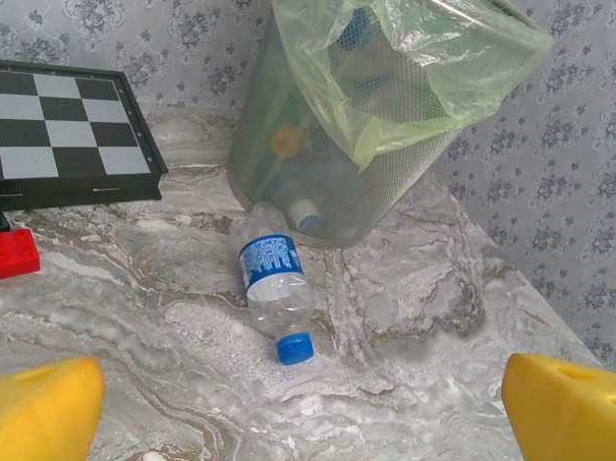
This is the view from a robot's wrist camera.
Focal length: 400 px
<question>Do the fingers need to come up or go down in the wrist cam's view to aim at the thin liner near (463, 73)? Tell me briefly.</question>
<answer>Up, in its own frame.</answer>
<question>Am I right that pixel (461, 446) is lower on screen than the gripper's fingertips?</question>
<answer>Yes.</answer>
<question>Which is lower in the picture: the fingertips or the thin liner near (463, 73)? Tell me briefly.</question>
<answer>In the picture, the fingertips appear lower than the thin liner near (463, 73).</answer>
